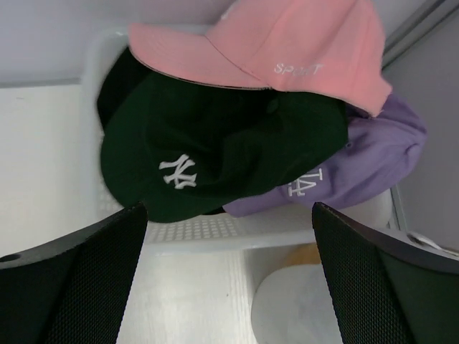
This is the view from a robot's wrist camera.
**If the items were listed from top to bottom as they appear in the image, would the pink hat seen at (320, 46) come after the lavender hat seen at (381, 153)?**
No

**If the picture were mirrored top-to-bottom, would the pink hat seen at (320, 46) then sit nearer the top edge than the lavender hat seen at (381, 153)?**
No

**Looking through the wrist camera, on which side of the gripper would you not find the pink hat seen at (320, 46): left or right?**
Left

